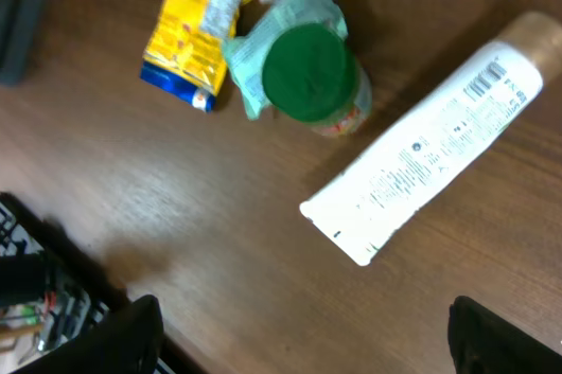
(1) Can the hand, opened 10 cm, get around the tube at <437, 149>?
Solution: yes
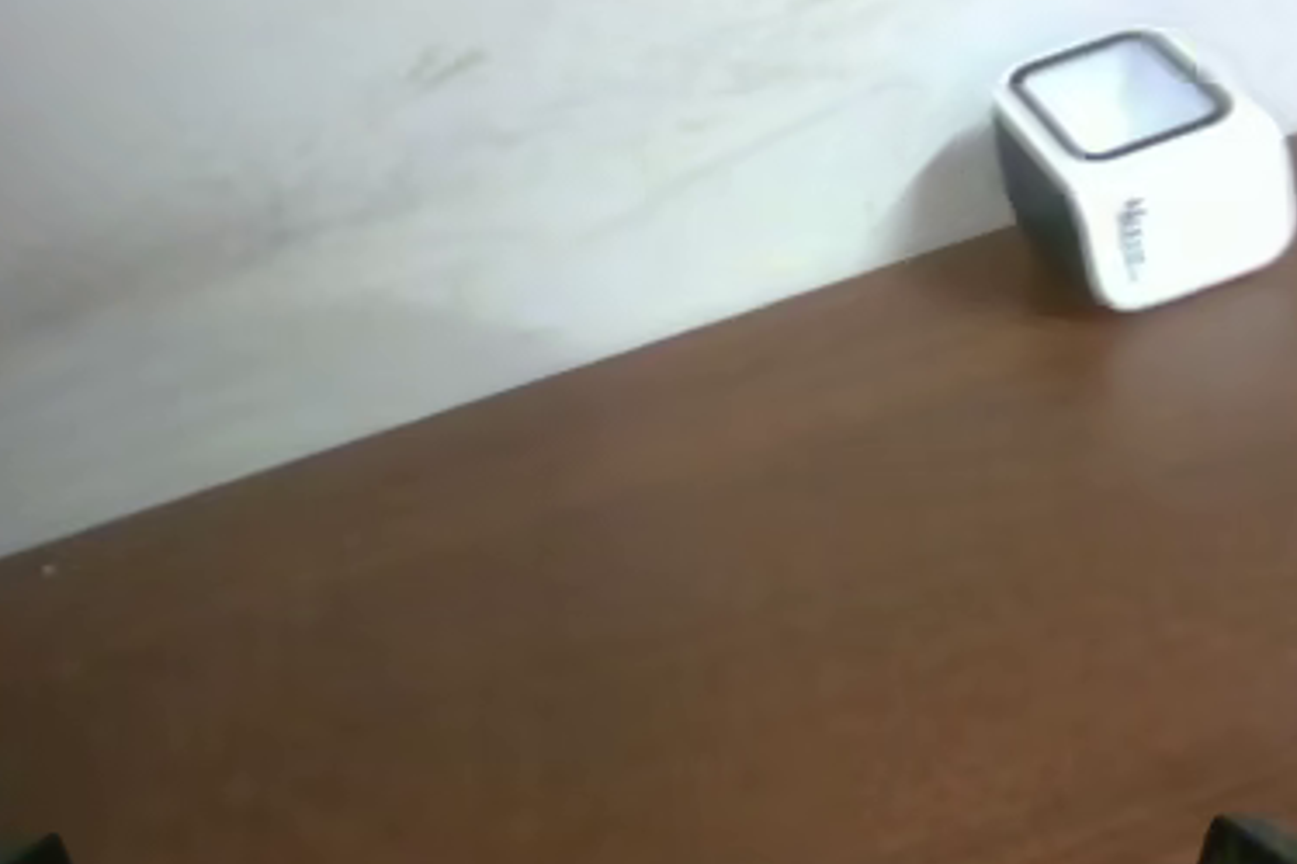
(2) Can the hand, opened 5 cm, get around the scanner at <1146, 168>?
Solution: no
